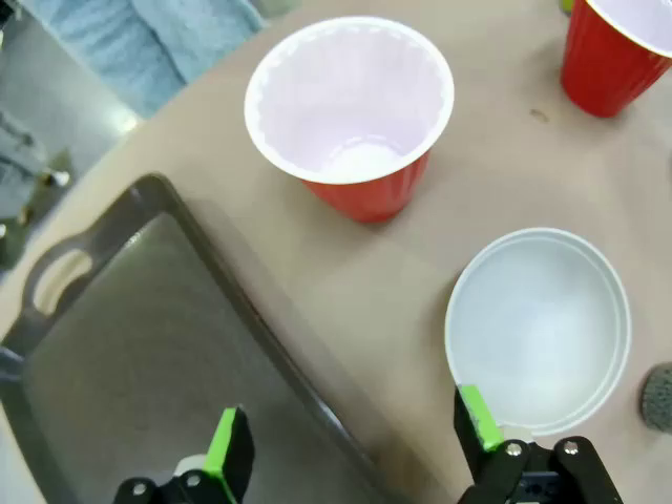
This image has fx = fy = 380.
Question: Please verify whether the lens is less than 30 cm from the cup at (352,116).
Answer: yes

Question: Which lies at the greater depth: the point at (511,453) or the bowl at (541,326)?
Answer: the bowl at (541,326)

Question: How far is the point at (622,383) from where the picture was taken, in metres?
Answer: 0.218 m

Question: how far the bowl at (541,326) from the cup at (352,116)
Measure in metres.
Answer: 0.183 m

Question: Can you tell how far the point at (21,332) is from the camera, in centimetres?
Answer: 24.6 cm

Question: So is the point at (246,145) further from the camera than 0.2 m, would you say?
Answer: yes

